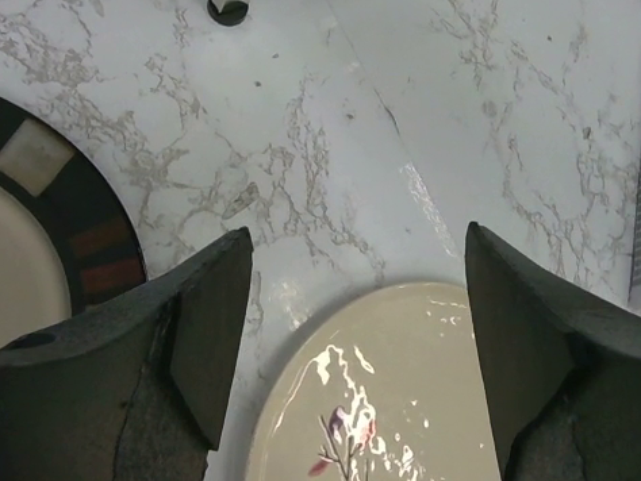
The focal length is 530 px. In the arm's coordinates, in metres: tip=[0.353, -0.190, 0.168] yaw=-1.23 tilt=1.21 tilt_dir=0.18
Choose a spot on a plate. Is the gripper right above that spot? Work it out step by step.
Plate: pixel (373, 412)
Going straight down, the gripper lands at: (247, 288)
Offset right in the image ≈ 0.076 m
Offset up in the image ≈ -0.065 m
Image right, in the arm's axes = (cos(yaw), sin(yaw)) = (cos(-1.23), sin(-1.23)) = (0.334, -0.942)
Image up, in the arm's axes = (-sin(yaw), cos(yaw)) = (0.942, 0.334)
Move = offset right · image right + offset up · image up = 0.076 · (0.334, -0.942) + (-0.065) · (0.942, 0.334) = (-0.036, -0.093) m
Target = tip + move = (0.353, -0.190) + (-0.036, -0.093) = (0.317, -0.283) m
Length of the move = √((-0.036)² + (-0.093)²) = 0.100 m
Lined up (within 0.02 m)? 0.100 ≥ 0.02, so no
